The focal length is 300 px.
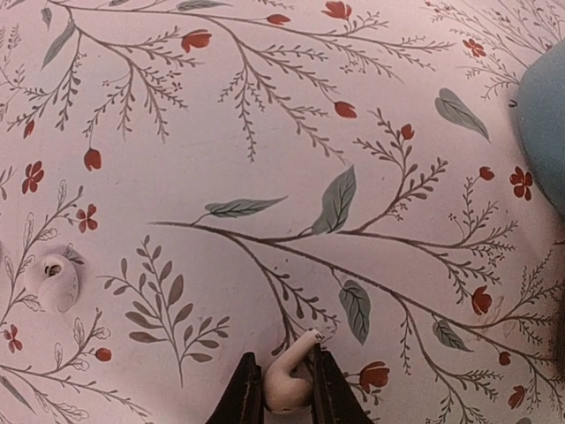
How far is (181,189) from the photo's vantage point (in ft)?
0.36

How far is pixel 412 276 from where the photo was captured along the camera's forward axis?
10.3 centimetres

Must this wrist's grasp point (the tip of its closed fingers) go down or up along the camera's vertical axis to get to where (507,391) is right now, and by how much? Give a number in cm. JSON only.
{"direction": "down", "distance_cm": 2.8}

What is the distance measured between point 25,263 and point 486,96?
0.24 meters

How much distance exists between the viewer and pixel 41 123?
0.386 feet

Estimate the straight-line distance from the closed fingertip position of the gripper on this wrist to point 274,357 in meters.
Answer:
0.006

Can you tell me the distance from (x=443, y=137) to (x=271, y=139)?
0.243 feet

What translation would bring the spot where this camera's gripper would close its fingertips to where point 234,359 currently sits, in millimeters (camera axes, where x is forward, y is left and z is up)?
(3, 19, 0)

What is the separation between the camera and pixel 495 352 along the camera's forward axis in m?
0.10

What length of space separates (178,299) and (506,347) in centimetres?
13.6

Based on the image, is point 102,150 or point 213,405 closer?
point 213,405

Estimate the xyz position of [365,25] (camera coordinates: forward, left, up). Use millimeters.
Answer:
(129, -42, 94)

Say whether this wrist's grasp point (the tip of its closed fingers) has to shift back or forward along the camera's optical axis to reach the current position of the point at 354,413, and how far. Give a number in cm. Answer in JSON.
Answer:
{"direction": "back", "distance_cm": 3.2}

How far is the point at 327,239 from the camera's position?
106 millimetres

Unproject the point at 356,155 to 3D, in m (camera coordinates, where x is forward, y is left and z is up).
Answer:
(0.113, -0.028, 0.021)

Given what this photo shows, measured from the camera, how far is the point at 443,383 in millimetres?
93

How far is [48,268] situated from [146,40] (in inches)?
4.68

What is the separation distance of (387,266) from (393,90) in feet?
0.25

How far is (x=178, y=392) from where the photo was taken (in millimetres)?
93

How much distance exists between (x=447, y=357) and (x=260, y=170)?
10.3cm

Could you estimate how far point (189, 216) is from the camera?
0.11 m

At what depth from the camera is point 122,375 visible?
9.3 cm

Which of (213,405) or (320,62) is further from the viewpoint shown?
(320,62)

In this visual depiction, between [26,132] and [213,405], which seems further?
[26,132]

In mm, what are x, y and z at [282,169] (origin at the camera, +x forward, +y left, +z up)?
(112, 0, 15)
